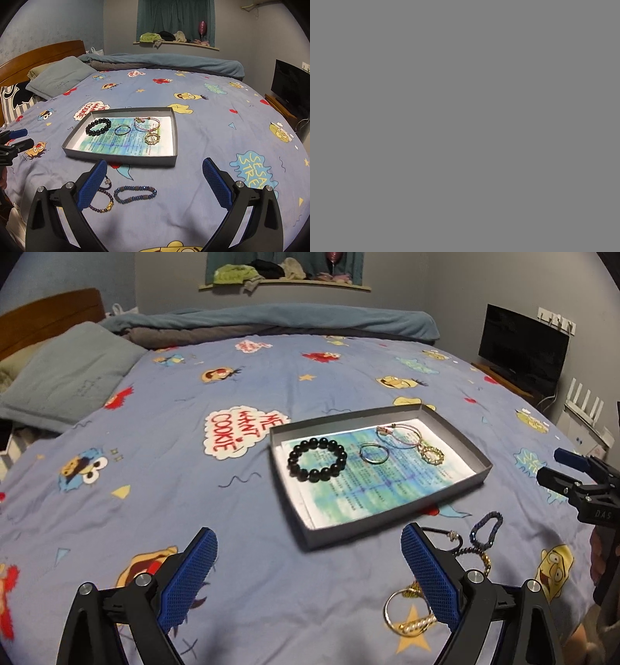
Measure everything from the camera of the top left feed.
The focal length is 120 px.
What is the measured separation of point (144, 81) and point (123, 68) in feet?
1.624

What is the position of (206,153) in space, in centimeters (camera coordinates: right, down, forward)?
(12.3, 6.2, 25.2)

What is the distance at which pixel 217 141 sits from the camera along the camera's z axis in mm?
282

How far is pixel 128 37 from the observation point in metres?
1.778

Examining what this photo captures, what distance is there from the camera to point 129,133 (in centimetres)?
33.1

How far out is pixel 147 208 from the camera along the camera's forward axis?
0.164 metres

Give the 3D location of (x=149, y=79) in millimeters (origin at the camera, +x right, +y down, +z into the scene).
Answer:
(-23, -320, 760)

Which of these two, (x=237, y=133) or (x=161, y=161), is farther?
(x=237, y=133)

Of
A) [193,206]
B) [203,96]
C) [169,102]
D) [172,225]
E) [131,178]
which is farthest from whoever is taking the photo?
[203,96]

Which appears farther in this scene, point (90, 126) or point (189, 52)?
point (189, 52)

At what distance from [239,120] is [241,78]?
87.8 centimetres

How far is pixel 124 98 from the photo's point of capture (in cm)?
53.4

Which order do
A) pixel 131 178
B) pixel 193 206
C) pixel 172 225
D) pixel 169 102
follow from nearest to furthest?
pixel 172 225 < pixel 193 206 < pixel 131 178 < pixel 169 102

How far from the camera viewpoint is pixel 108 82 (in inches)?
29.64

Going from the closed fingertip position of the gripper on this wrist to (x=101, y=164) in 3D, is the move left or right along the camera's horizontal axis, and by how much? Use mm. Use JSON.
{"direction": "left", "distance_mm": 49}

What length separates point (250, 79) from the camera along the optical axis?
1.696 meters

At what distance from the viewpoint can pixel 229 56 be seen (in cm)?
161.4

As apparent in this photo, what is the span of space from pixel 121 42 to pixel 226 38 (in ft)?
6.627

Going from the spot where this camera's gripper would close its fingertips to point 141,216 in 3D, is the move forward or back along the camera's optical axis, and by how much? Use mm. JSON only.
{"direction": "forward", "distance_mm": 23}

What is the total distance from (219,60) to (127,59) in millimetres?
924

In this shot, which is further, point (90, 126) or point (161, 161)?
point (90, 126)

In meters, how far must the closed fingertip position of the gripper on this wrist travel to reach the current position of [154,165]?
0.115

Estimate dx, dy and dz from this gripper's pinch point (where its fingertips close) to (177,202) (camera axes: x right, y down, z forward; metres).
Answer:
(0.039, 0.091, 0.040)

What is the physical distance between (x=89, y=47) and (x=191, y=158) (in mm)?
2252

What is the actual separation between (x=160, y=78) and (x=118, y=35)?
1.903 metres

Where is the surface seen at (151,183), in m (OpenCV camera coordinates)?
(-0.004, 0.106, 0.205)

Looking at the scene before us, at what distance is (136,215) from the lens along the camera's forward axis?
0.502 ft
